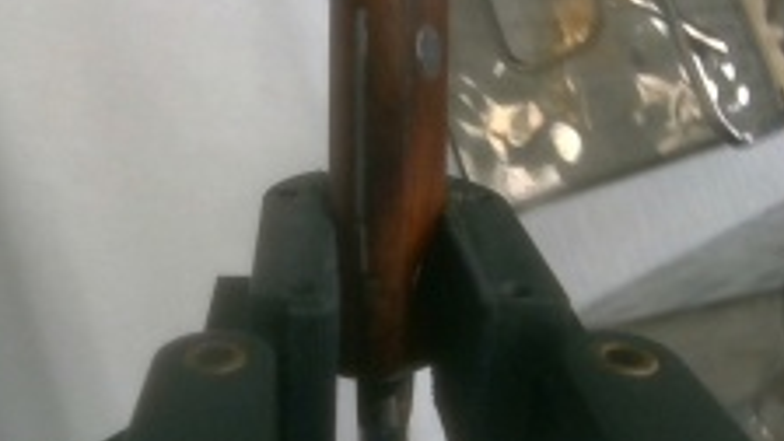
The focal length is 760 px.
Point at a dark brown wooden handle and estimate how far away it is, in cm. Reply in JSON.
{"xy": [407, 5], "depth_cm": 7.9}
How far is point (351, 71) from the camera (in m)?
0.080
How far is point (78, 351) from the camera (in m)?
0.149
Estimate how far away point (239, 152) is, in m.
0.185
